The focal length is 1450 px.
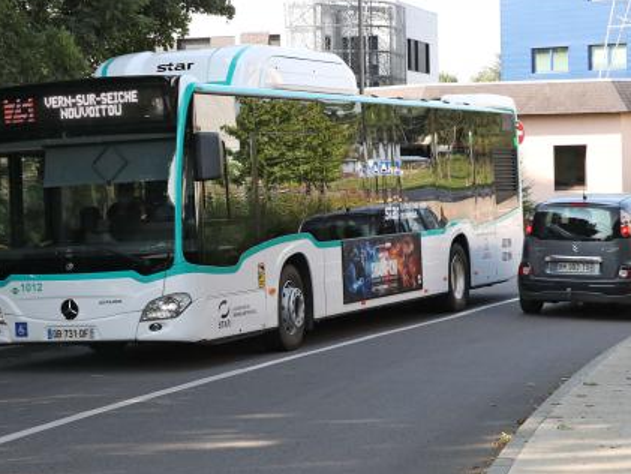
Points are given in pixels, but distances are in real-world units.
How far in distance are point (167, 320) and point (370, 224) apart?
16.3ft

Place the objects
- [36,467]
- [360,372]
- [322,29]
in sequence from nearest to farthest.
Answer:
[36,467], [360,372], [322,29]

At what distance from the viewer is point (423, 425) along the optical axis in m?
11.3

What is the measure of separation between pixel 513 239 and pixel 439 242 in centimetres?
384

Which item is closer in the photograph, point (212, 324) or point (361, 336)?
point (212, 324)

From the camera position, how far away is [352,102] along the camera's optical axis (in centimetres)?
1860

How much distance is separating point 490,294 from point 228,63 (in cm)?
1002

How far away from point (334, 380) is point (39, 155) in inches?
152

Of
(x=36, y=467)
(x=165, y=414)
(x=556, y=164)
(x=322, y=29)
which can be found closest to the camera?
(x=36, y=467)

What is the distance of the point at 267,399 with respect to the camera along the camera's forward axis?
1254 centimetres

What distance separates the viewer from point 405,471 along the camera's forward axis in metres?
9.38

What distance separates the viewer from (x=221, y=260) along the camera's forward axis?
14987mm

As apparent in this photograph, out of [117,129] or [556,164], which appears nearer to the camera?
[117,129]

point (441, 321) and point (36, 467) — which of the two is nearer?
point (36, 467)

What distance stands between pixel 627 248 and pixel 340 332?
165 inches

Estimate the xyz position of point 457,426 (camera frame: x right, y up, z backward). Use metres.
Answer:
(1.08, -1.44, -11.23)

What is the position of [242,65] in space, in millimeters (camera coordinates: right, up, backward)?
(-839, 1966, -16595)

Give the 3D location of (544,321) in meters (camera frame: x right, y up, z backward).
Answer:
(3.10, -1.14, -20.08)

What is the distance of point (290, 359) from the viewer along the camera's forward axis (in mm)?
15703

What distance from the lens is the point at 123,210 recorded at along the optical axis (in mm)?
14523

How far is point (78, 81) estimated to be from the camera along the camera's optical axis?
14.7 metres

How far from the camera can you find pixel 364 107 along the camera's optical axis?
19033mm

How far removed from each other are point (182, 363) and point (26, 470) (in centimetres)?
635
